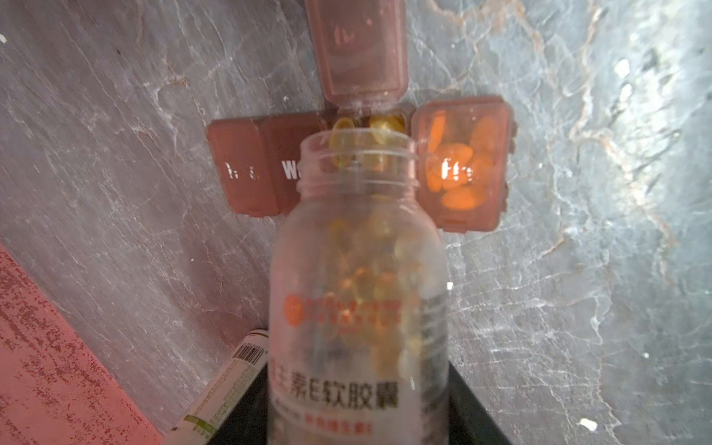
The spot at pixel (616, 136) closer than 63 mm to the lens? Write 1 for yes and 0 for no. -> 0
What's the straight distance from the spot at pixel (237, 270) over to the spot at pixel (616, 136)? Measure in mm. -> 203 mm
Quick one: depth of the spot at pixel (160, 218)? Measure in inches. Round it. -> 8 in
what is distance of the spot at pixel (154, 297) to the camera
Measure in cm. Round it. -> 25 cm
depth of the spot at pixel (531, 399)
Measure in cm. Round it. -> 15 cm
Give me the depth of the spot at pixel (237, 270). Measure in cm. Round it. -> 19 cm
